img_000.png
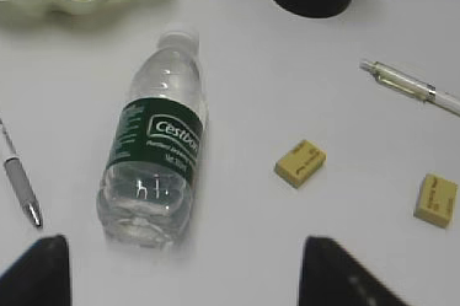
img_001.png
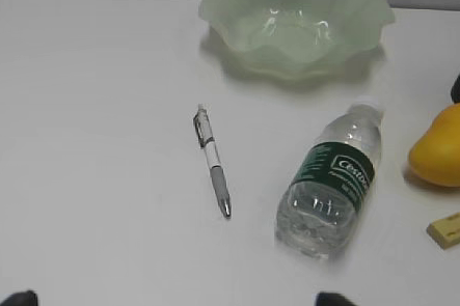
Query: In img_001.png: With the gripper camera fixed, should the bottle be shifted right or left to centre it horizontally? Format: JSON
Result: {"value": "left"}
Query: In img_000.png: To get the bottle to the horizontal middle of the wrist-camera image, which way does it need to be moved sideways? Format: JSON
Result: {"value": "right"}
